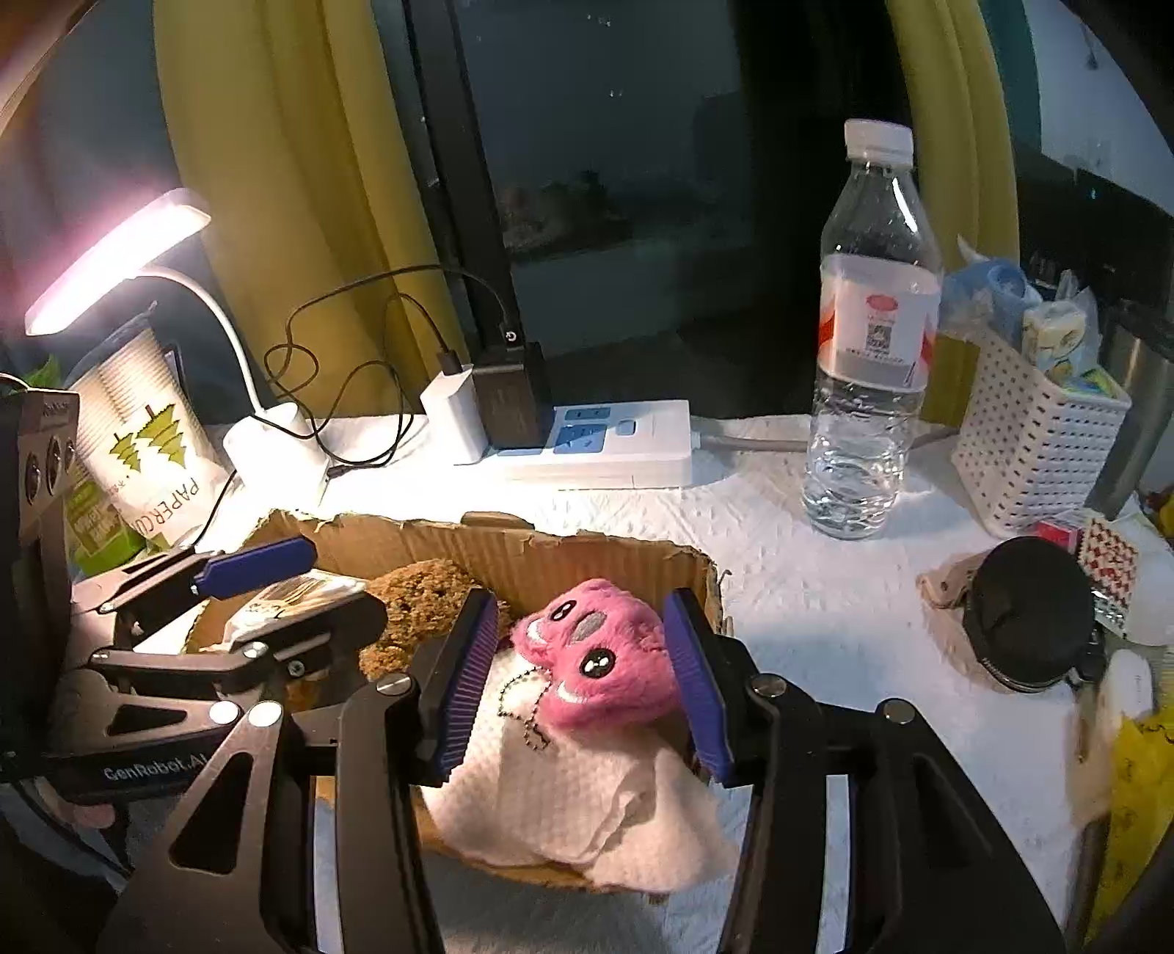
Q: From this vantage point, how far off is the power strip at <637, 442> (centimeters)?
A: 30
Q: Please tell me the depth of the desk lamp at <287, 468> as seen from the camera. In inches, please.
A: 14
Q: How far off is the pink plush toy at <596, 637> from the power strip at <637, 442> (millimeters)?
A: 180
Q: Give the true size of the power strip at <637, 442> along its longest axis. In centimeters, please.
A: 14
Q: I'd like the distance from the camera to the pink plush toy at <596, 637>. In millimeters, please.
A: 146
